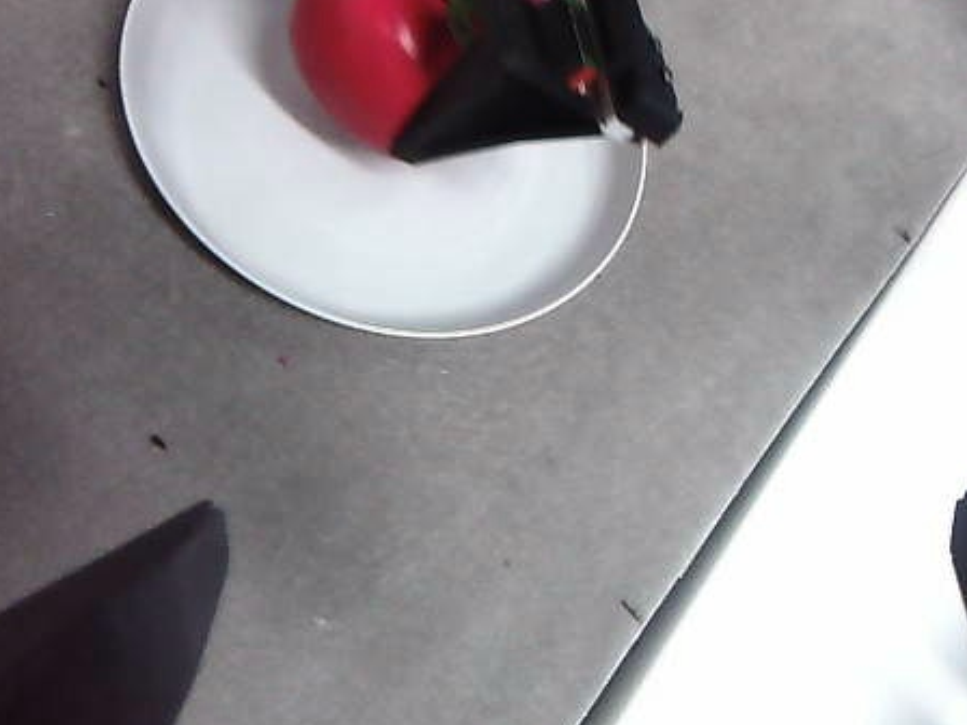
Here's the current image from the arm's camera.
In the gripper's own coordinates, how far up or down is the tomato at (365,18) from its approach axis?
4.3 cm up
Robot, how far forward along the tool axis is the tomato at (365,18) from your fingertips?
20.9 cm
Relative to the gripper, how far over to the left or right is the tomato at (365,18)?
7.1 cm left
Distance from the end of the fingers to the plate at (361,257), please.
23.1 cm
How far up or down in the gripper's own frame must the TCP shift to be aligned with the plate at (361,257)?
3.7 cm down
